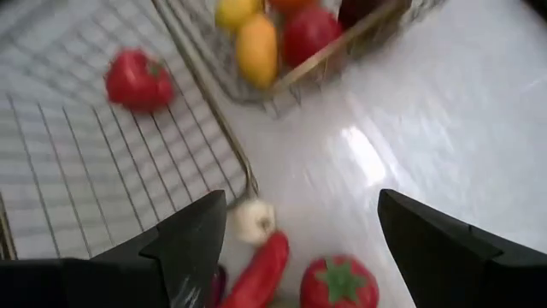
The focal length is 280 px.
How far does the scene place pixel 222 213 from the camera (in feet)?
0.331

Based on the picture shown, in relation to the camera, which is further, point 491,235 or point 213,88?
point 213,88

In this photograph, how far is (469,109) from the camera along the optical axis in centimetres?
29.8

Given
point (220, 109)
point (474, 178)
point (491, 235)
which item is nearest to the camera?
point (491, 235)

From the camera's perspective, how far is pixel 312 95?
1.109ft

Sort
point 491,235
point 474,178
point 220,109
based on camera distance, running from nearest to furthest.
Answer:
point 491,235
point 474,178
point 220,109

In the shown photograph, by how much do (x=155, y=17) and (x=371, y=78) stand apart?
32.8 centimetres

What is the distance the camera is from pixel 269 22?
31.9cm

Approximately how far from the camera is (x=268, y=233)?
0.297 m

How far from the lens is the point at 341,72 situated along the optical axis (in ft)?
1.102

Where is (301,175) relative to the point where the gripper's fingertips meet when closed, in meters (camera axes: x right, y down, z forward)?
(0.016, 0.003, 0.213)

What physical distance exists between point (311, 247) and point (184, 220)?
0.250 meters

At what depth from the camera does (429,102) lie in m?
0.308

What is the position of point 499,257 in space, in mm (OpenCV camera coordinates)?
(47, 21, 59)

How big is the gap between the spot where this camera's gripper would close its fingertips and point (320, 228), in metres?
0.210

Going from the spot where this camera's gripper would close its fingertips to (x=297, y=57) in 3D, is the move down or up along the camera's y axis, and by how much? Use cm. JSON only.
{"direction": "up", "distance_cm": 12.4}

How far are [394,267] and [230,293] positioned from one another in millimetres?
171

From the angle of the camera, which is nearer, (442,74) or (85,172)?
(442,74)

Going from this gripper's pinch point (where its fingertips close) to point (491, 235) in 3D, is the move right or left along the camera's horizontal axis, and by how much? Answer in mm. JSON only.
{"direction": "right", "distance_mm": 43}

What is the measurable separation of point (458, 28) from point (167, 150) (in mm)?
383

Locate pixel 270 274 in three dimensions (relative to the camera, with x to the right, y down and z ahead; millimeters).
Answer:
(-8, 117, 276)

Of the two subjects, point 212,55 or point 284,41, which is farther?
point 212,55

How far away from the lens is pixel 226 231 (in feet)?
1.073

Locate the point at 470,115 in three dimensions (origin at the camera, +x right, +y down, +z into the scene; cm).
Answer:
(20.7, -4.5, 29.6)

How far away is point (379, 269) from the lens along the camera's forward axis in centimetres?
28.7

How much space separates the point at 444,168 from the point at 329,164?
12.0cm

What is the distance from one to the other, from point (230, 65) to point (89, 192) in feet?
0.853
